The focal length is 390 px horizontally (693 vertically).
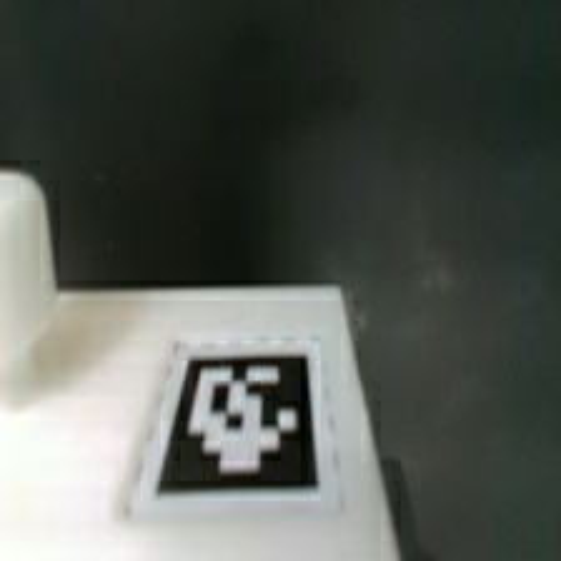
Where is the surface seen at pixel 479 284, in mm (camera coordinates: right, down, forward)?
(63, 1, 129)

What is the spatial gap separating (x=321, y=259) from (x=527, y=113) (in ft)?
0.210

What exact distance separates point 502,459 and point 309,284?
8.4 centimetres

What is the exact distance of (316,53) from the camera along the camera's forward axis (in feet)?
0.360

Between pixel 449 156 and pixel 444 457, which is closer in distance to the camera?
pixel 449 156

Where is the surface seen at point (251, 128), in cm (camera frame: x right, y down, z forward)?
(-1.0, -2.4, 11.4)

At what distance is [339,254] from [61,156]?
0.276ft

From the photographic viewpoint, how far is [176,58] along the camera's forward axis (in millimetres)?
109

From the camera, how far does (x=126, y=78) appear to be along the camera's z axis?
0.110 metres

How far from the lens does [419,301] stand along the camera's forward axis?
13.0 centimetres

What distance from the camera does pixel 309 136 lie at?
11.6 centimetres

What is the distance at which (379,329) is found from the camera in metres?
0.132

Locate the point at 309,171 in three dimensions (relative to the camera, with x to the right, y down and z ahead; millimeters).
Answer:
(7, -18, 118)

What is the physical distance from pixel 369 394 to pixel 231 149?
0.067 meters

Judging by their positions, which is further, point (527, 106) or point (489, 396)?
point (489, 396)

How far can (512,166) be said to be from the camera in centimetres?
11.9

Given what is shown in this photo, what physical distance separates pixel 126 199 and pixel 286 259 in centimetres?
4.9

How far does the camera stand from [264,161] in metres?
0.117

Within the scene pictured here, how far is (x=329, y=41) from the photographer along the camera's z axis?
0.109 m

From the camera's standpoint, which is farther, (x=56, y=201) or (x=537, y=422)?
(x=537, y=422)

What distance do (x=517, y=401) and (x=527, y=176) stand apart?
0.048 m
